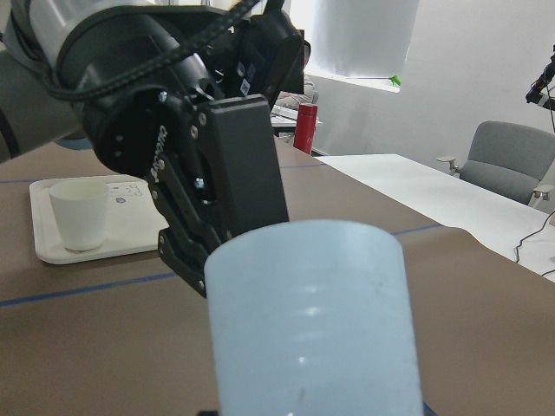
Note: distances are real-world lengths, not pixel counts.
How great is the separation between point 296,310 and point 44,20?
24.2 centimetres

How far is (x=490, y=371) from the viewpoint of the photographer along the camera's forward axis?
0.440 m

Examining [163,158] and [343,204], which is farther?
[343,204]

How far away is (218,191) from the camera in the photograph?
0.184 m

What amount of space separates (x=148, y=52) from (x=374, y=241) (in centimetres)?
16.3

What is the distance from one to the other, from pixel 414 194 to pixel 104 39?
121.6 cm

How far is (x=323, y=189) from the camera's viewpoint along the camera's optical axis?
3.058 feet

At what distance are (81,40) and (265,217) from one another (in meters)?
0.151

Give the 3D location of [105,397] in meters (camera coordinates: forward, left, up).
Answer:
(0.352, 0.153, -0.168)

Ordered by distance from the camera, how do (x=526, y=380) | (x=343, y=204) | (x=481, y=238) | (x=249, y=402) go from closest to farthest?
(x=249, y=402) → (x=526, y=380) → (x=343, y=204) → (x=481, y=238)

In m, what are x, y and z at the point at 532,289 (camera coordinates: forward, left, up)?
(0.615, -0.391, -0.128)

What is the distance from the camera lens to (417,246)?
70.7cm

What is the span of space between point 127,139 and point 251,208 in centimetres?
9.6

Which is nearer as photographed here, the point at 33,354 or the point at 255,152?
the point at 255,152

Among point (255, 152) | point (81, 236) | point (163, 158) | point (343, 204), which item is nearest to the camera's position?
point (255, 152)

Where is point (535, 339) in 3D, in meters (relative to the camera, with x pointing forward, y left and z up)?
(0.502, -0.323, -0.167)

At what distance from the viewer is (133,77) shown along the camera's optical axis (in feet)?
0.632

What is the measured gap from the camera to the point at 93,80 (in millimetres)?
217

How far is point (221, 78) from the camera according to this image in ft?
0.918

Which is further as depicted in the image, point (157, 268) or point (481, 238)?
point (481, 238)

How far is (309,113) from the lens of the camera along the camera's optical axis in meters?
1.303

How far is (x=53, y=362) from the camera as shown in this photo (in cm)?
38.0

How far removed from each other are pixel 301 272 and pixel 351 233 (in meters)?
0.022
